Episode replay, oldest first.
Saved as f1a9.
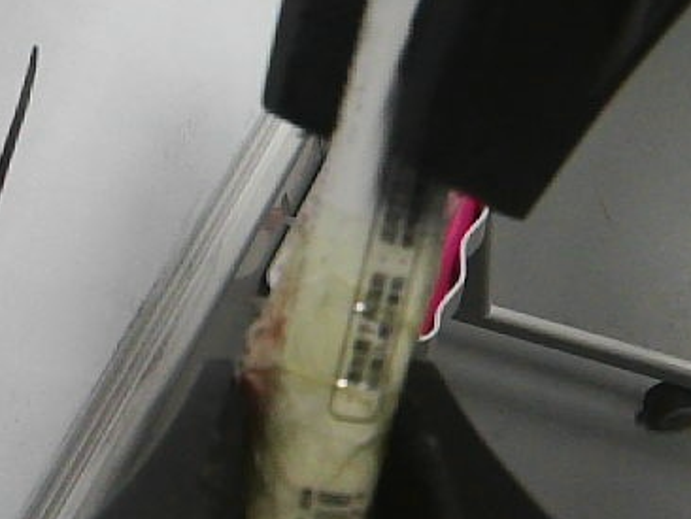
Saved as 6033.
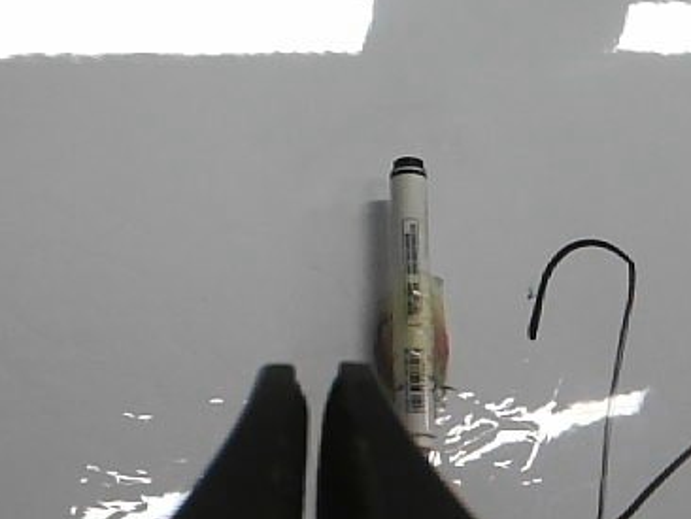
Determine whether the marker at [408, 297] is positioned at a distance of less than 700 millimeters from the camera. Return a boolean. true
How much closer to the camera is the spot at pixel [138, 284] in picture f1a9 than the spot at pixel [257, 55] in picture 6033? 128 millimeters
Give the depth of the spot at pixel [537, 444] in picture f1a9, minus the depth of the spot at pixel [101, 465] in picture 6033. 779 millimeters
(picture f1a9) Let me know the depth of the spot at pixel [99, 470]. 248 millimeters
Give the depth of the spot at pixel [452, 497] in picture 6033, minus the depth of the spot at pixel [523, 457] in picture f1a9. -998 millimeters
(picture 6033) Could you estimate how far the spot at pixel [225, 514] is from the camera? 81 millimeters
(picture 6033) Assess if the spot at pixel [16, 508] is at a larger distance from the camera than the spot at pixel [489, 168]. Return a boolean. false
